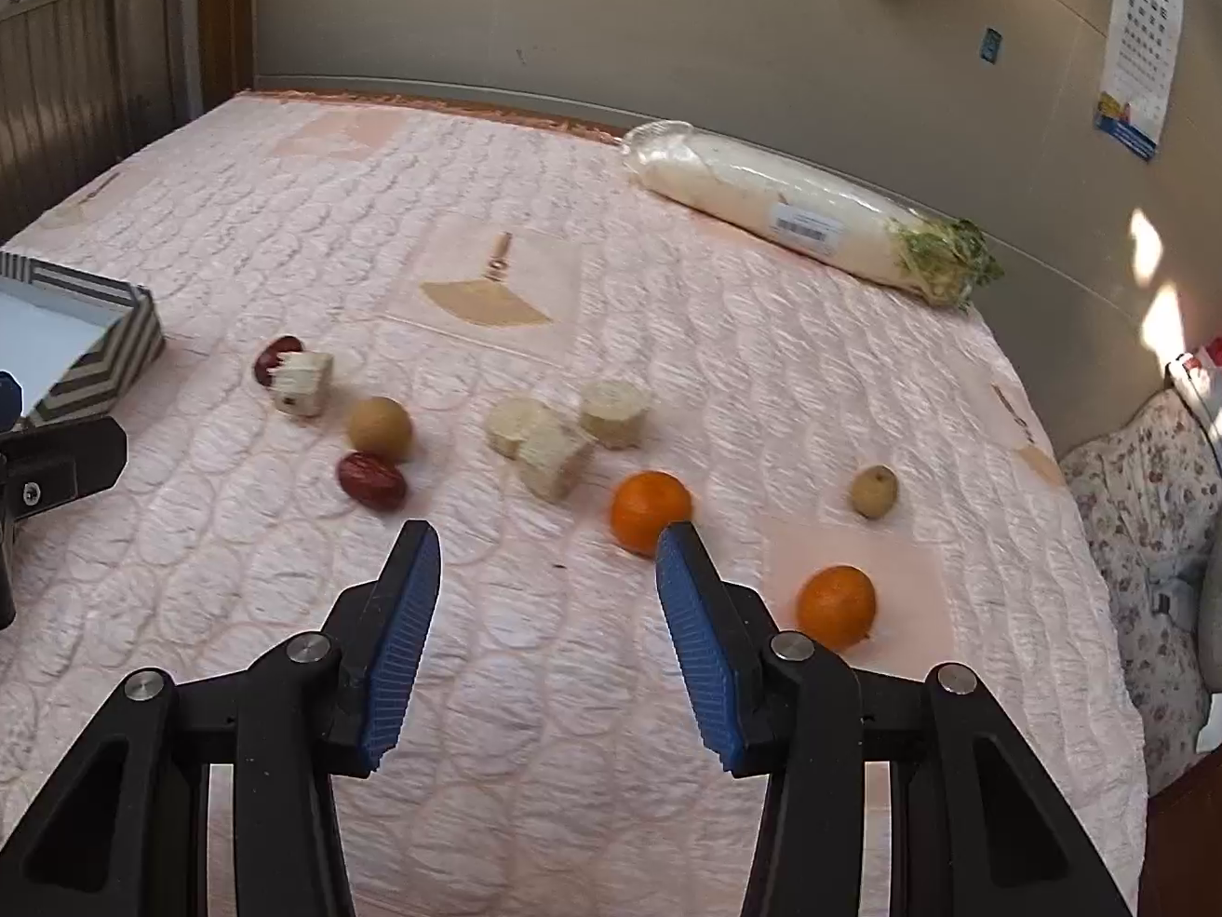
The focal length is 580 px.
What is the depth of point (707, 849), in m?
0.131
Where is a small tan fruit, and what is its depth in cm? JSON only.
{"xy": [382, 430], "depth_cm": 21.6}
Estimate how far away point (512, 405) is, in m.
0.242
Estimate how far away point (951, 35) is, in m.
0.483
